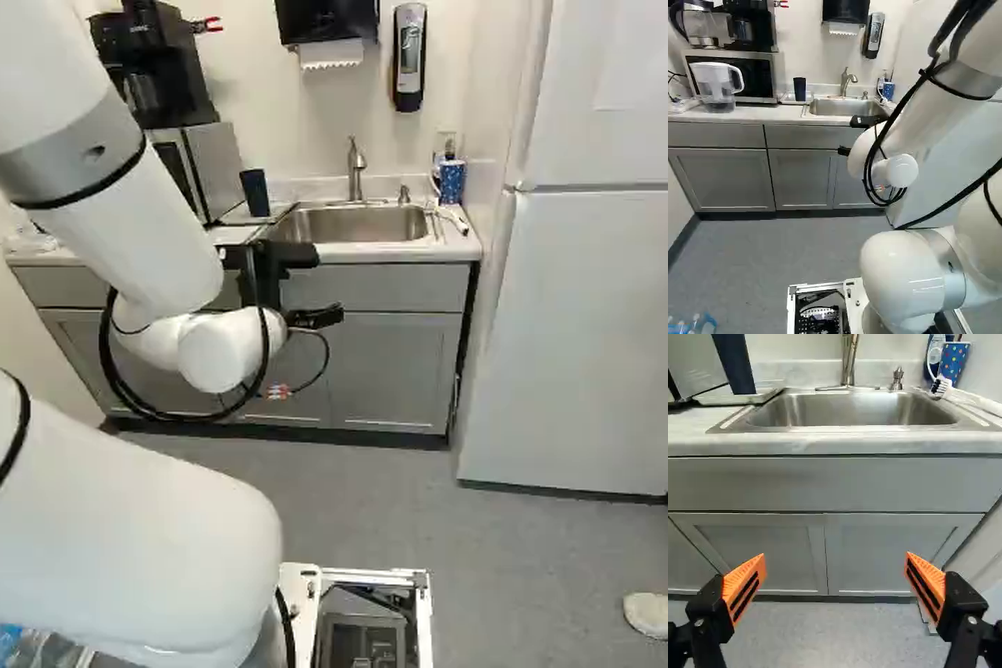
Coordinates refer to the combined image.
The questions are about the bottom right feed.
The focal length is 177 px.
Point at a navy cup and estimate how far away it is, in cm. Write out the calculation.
Pixel: (735, 362)
Edges: (723, 366), (749, 360)
Size in the image = sqrt((749 - 723)^2 + (366 - 360)^2) = 27 px
True size: about 7.7 cm
Distance = focal length * true size / size in the image = 177 * 7.7 / 27 = 50.5 cm
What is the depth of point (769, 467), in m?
0.389
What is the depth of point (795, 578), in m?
0.780
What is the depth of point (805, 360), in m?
0.723
